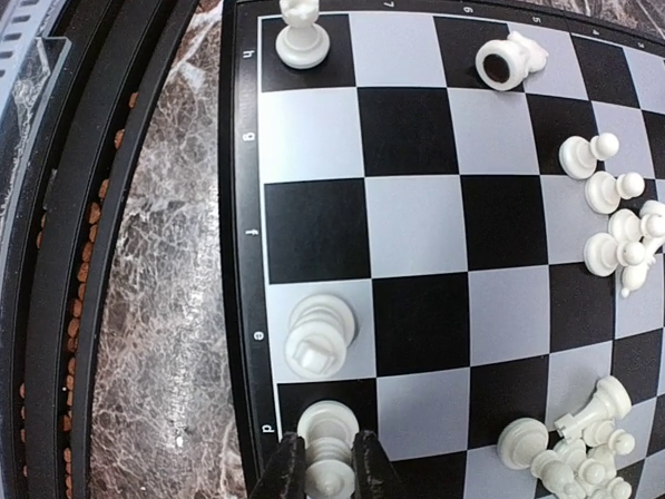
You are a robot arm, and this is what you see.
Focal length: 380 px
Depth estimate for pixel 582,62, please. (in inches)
5 inches
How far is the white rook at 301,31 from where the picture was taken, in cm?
11 centimetres
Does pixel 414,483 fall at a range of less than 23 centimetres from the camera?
yes
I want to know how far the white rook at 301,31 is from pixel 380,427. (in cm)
13 centimetres
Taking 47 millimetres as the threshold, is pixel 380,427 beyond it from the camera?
yes
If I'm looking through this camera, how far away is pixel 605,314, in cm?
12 centimetres
